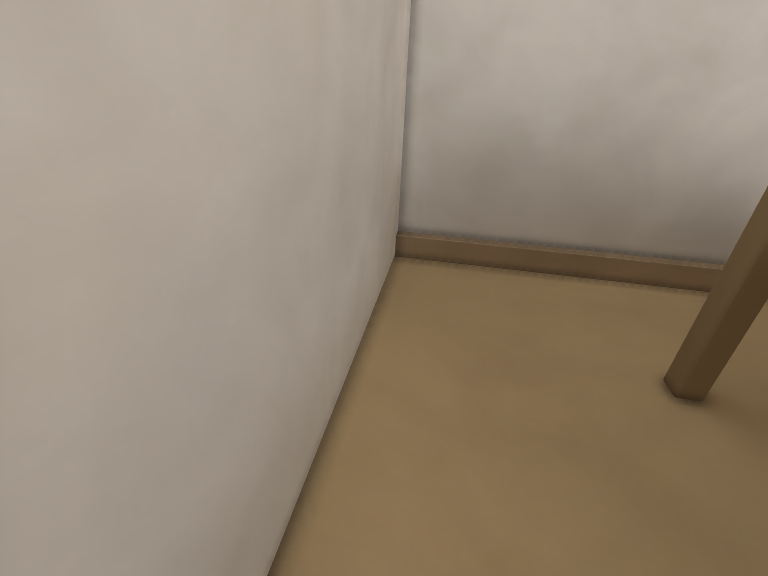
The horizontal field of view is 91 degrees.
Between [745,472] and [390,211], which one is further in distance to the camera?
[390,211]

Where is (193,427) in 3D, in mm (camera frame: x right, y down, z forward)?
(-177, 130, 353)

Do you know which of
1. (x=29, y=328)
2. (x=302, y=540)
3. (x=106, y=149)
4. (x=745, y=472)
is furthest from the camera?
(x=745, y=472)

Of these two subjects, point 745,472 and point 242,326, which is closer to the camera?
point 242,326

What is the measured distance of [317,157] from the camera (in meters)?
0.58

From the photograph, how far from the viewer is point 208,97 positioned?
1.038ft

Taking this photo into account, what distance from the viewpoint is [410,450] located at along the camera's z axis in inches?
31.78

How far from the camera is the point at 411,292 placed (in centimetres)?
137.8

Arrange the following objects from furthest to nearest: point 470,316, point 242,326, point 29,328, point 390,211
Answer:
point 390,211, point 470,316, point 242,326, point 29,328

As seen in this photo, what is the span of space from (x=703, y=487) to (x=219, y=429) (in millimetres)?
920

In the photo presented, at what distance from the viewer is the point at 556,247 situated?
1532 millimetres

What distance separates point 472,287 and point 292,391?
0.97 m

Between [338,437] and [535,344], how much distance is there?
653mm

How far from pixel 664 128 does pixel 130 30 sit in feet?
5.10

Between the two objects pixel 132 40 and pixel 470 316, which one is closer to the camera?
pixel 132 40

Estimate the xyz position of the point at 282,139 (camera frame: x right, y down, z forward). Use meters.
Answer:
(-0.122, -0.179, 0.458)

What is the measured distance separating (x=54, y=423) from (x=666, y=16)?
5.387 ft

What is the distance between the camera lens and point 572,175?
1.40 metres

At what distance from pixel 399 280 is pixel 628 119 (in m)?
0.95

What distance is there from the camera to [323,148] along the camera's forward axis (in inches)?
23.71

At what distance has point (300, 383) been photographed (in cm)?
63.4

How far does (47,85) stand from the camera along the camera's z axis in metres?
0.19

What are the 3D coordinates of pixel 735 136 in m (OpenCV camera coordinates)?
(1.152, -0.496, 1.246)
